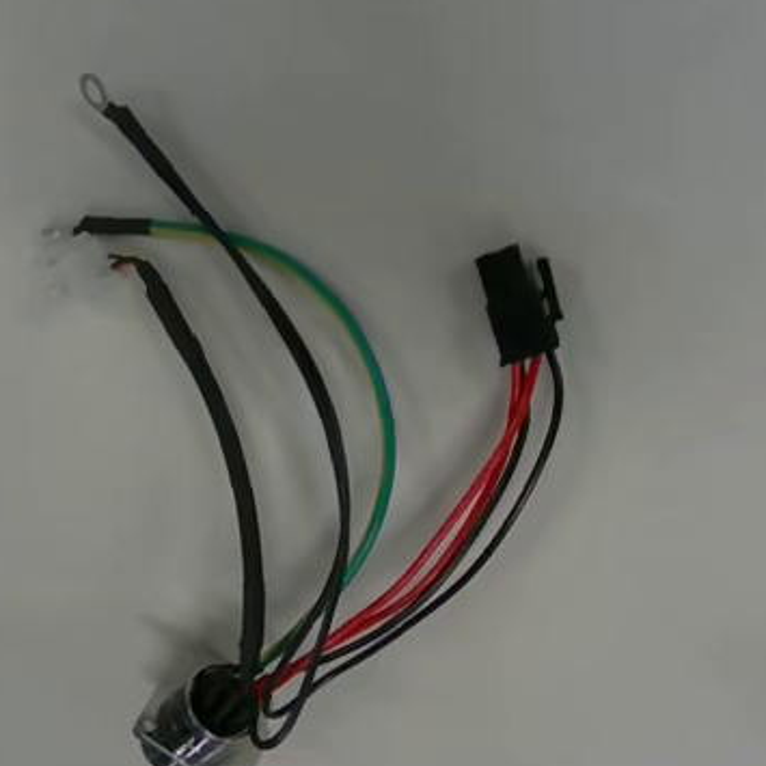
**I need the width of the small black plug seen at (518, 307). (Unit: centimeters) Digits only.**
1.6

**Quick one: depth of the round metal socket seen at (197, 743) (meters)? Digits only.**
0.220

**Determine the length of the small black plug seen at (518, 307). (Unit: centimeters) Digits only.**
2.4

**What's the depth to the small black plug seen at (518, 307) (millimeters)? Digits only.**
183

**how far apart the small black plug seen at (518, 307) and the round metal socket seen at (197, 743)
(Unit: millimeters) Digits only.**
136

